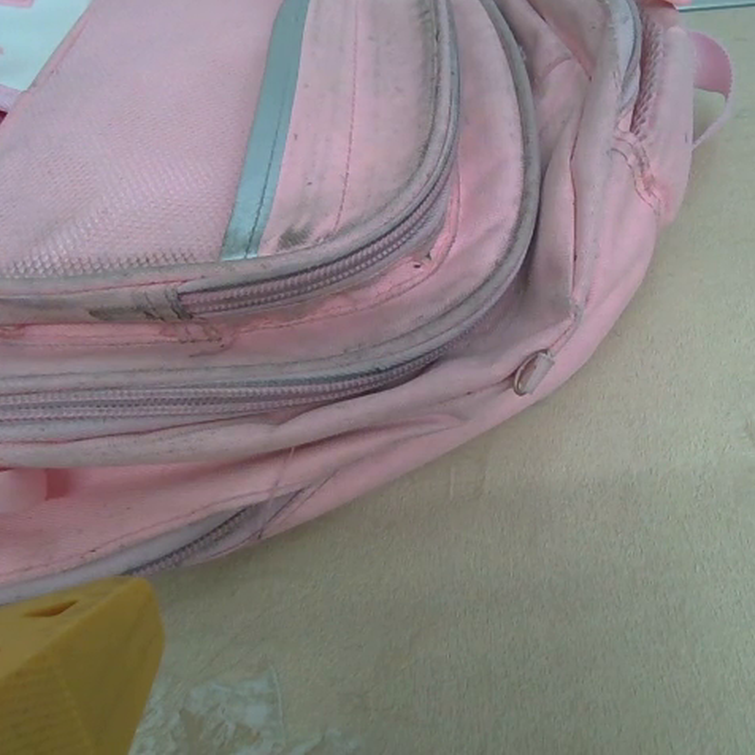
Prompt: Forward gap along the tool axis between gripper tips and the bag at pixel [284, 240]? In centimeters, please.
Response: 8.5 cm

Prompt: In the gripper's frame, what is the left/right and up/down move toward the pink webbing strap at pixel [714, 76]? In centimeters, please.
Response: right: 11.2 cm, up: 7.0 cm

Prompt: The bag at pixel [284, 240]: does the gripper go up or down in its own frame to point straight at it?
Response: up

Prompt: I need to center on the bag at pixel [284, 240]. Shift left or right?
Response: left

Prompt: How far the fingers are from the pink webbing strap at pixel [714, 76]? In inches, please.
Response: 10.5 in

